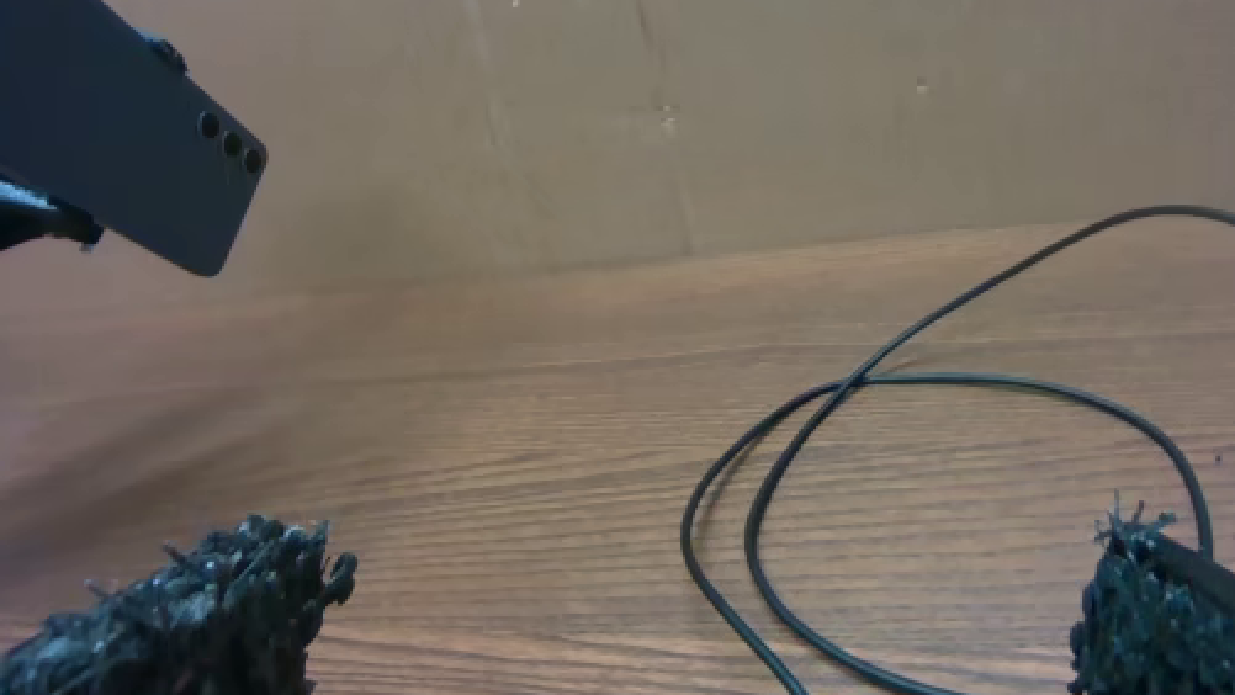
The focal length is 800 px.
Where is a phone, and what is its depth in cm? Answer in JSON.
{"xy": [70, 104], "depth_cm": 30.6}
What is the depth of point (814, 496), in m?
0.382
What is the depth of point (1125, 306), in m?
0.477
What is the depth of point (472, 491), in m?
0.436
